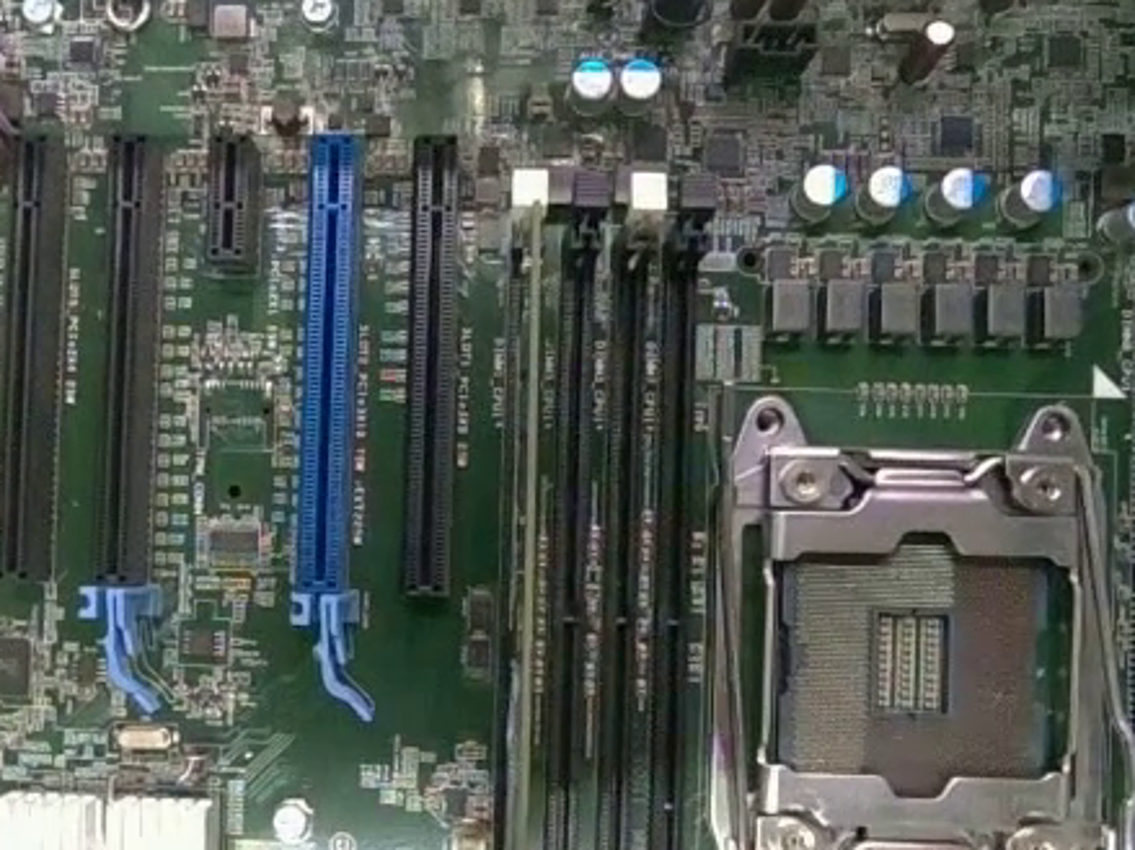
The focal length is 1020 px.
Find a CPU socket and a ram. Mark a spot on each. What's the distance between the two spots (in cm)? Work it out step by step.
CPU socket: pixel (916, 657), depth ≈ 19.8 cm
Ram: pixel (523, 554), depth ≈ 20.3 cm
Gap in the image plane ≈ 7.9 cm
Depth gap = 20.3 − 19.8 = 0.5 cm
Distance = √(gap in the image plane² + depth gap²) = √(7.9² + 0.5²) = 7.9 cm
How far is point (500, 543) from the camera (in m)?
0.204
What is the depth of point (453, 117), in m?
0.208
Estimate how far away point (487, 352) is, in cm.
20.5
